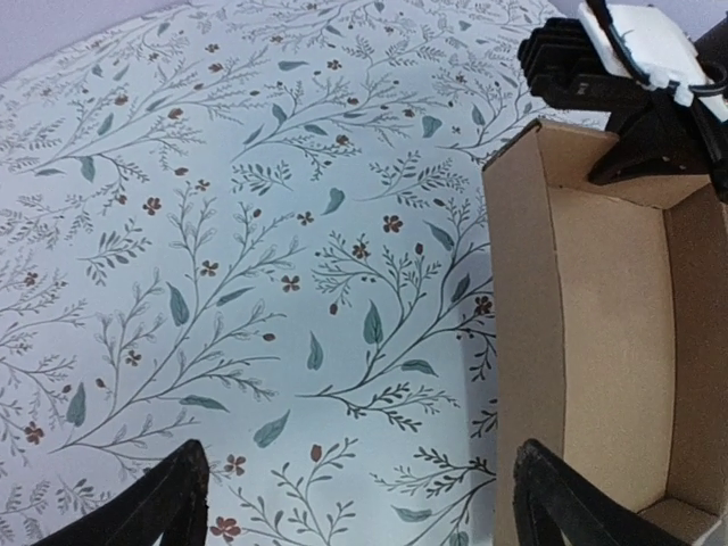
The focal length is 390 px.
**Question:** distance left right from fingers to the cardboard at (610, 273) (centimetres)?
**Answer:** Right by 16.7cm

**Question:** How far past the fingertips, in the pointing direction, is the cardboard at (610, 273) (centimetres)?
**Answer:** 14.1cm

